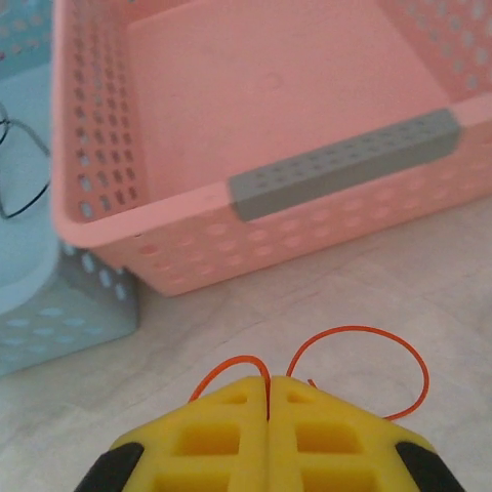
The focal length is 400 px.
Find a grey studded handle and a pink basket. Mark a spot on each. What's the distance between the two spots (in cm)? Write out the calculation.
Grey studded handle: at (292, 181), depth ≈ 13.2 cm
Pink basket: at (238, 137), depth ≈ 25.8 cm
Offset across the image ≈ 5.5 cm
Depth offset = 25.8 - 13.2 = 12.6 cm
Distance = √(offset across the image² + depth offset²) = √(5.5² + 12.6²) = 13.7 cm
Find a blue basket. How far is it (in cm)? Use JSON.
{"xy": [26, 299], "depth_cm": 13.3}
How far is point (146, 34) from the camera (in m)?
0.33
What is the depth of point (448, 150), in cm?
13.8
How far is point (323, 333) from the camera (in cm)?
19.1
